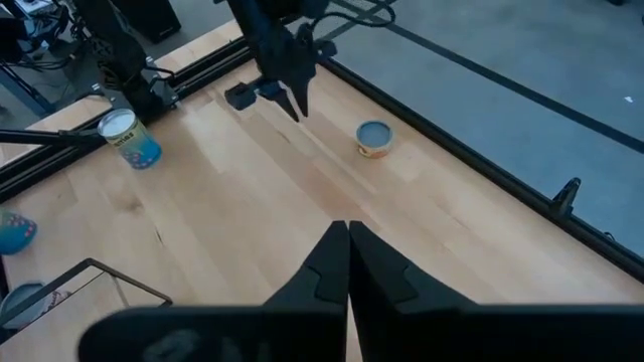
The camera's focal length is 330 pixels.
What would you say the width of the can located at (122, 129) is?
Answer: 6.3 cm.
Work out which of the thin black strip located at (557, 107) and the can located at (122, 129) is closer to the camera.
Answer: The can.
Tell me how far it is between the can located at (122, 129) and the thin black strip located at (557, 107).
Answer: 196.3 cm.
